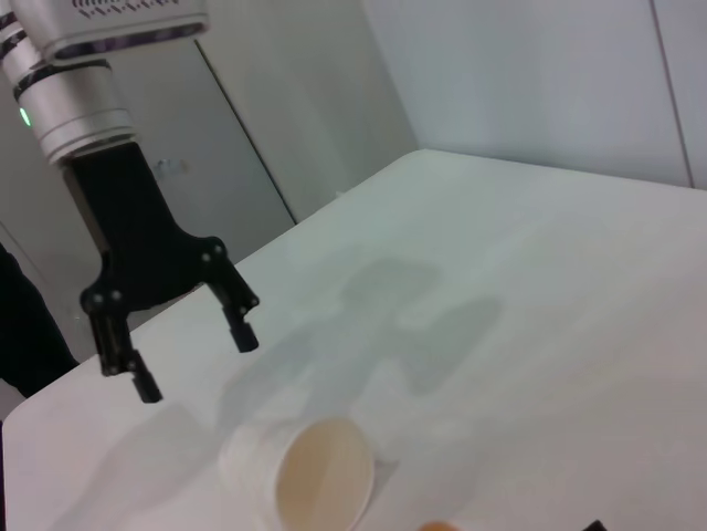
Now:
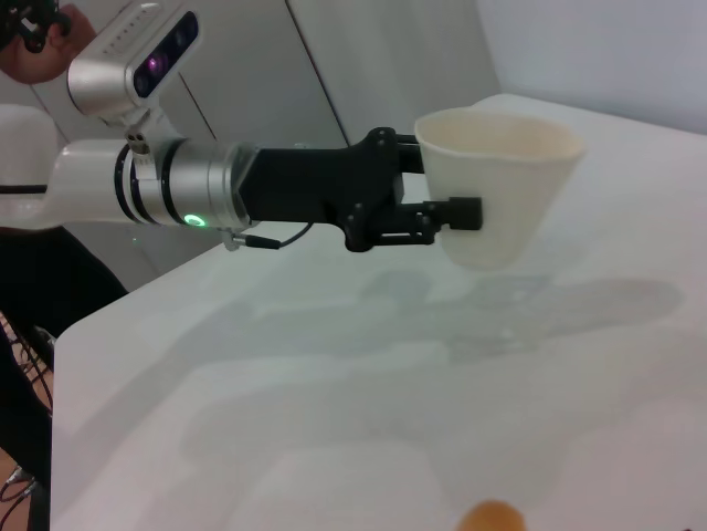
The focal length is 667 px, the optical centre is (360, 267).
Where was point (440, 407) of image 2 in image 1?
[380, 441]
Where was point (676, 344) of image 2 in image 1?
[583, 360]
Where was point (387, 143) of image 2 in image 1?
moved
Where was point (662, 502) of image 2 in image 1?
[579, 501]
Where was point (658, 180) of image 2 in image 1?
[560, 217]
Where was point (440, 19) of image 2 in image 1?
[358, 85]
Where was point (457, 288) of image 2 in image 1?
[390, 330]
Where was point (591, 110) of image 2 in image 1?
[499, 158]
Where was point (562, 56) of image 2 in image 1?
[468, 113]
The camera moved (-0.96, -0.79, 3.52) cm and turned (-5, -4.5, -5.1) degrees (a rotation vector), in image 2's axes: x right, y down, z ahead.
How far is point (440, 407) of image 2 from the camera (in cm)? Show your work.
Match in image 1: (380, 441)
Lens distortion: small
With the camera's turn undone = (380, 441) rotated by (5, 4.5, 5.1) degrees = (419, 384)
Shift in y = 384 − 407 = -23 px
Pixels from centre = 384 − 267 = 117 px
Depth = (focal length × move down − pixels from centre × move ahead) / shift = (667 × (-0.79) − 117 × 3.52) / (-23) = (-526.93 − 411.84) / (-23) = -938.77 / (-23) = 40.8 cm
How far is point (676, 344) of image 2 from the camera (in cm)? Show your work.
Match in image 1: (583, 360)
Lens distortion: small
With the camera's turn undone = (583, 360) rotated by (5, 4.5, 5.1) degrees = (634, 325)
Shift in x = 634 − 676 = -42 px
Pixels from centre = 634 − 360 = 274 px
Depth = (focal length × move right − pixels from centre × move ahead) / shift = (667 × (-0.96) − 274 × 3.52) / (-42) = (-640.32 − 964.48) / (-42) = -1604.8 / (-42) = 38.2 cm
